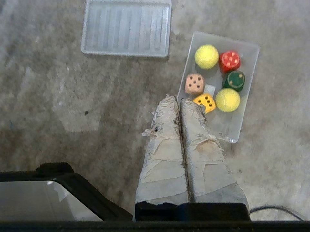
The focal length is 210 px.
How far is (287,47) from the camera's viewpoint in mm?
609

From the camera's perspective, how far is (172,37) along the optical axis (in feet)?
2.114

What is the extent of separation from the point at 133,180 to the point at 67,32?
519mm

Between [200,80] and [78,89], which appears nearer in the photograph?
[200,80]

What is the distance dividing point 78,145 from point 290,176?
0.637 meters

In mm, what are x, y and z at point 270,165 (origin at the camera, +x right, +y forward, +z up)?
(335, 587, -144)

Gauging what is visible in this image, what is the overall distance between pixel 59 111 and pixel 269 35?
68.9 centimetres

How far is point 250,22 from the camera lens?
62.4cm

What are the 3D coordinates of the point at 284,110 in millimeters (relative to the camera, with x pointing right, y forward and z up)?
(379, 596, 16)

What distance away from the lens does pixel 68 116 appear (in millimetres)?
657

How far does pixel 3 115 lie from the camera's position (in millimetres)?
679

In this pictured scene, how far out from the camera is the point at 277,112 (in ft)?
1.957

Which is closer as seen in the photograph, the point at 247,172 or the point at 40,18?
the point at 247,172

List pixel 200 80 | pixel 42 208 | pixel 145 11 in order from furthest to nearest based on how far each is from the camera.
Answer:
pixel 145 11
pixel 200 80
pixel 42 208

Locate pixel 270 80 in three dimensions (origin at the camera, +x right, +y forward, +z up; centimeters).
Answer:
(34.2, 60.6, 10.7)

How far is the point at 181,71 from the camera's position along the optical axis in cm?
63.4

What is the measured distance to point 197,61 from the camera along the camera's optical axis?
580 mm

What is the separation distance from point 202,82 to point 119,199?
41.9cm

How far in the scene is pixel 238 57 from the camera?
56.4cm

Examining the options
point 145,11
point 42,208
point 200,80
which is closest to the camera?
point 42,208

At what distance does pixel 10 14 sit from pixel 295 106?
3.147ft

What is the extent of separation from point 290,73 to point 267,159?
26.7 centimetres

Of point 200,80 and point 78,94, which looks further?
point 78,94
